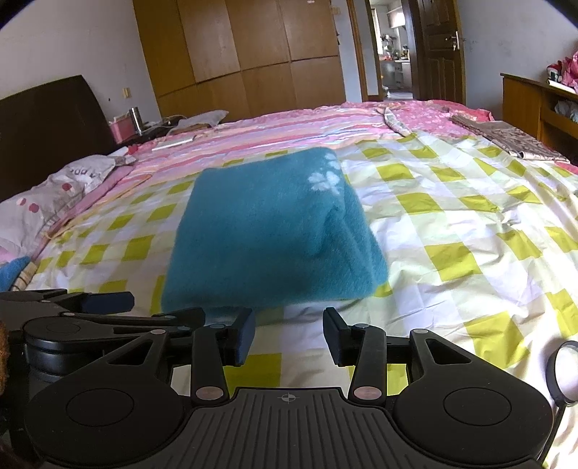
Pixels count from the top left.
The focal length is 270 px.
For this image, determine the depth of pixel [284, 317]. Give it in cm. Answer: Estimated at 24.8 cm.
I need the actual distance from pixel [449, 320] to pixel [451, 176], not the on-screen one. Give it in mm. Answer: I'd say 325 mm.
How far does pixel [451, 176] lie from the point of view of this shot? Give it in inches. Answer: Looks like 16.3 in.
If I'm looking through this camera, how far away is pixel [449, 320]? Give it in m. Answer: Estimated at 0.205 m.
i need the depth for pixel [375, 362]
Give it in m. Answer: That's 0.070 m.
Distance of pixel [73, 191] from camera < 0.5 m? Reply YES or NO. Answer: NO
